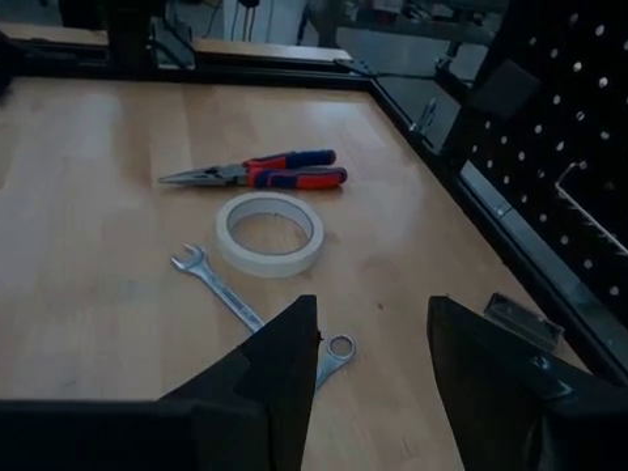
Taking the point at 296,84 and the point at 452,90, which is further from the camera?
the point at 296,84

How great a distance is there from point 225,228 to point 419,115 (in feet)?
1.219

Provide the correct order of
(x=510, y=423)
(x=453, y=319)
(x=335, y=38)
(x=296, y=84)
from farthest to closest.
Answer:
(x=335, y=38) > (x=296, y=84) > (x=453, y=319) > (x=510, y=423)

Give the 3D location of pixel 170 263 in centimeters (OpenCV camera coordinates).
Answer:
(-12.1, 2.4, 36.6)

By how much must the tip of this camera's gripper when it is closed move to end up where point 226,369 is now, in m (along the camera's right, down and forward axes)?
(-0.029, 0.002, -0.041)

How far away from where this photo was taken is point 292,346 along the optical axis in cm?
7.6

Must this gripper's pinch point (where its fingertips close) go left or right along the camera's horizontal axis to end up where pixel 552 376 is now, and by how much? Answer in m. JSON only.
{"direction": "right", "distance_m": 0.021}

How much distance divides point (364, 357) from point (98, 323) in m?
0.198

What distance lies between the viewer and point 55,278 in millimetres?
337

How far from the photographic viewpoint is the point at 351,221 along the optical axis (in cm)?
45.1

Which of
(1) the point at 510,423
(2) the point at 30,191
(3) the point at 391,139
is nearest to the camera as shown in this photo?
(1) the point at 510,423

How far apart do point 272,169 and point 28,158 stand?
244 mm

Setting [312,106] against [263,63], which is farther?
[263,63]

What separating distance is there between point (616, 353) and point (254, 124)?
0.471 metres

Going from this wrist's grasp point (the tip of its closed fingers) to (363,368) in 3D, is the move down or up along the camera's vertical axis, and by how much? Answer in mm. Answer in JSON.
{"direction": "down", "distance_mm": 82}

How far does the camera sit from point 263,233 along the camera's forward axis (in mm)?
414

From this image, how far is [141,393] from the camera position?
0.923 feet

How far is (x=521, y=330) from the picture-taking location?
0.368 metres

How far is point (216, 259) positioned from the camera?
1.243ft

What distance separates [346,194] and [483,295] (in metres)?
0.183

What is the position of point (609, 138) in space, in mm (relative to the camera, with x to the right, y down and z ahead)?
(256, -85, 356)

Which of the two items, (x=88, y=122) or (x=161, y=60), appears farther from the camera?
(x=161, y=60)

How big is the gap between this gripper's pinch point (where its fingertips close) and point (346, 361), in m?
0.224

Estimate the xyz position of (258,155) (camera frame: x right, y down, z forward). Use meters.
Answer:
(-0.066, -0.096, 0.514)

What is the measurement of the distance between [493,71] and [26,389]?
51.1 cm

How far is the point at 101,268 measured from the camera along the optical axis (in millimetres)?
351

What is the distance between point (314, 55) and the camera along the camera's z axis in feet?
2.558
